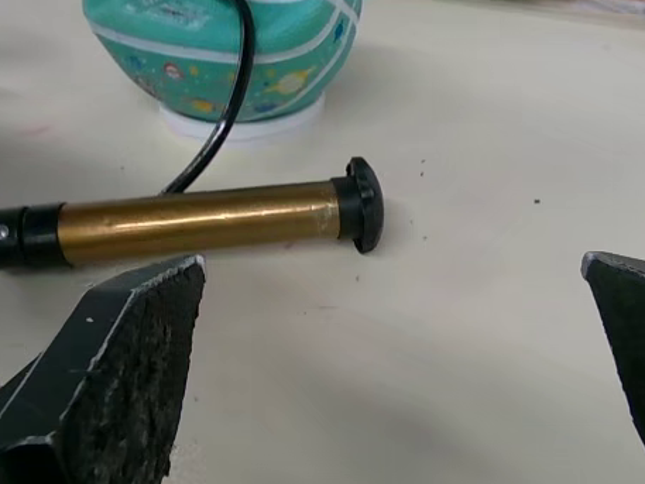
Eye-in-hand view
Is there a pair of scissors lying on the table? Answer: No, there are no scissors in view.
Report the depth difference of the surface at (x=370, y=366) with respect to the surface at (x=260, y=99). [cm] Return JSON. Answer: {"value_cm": -11.4}
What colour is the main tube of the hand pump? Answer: Shiny gold or brass
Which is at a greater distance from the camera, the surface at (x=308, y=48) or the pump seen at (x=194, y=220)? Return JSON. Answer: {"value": "surface at (x=308, y=48)"}
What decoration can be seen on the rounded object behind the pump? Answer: It has small colourful space-themed pictures, such as planets and stars, along with pale curved bands.
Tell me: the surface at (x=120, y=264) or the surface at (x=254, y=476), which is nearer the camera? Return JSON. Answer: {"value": "surface at (x=254, y=476)"}
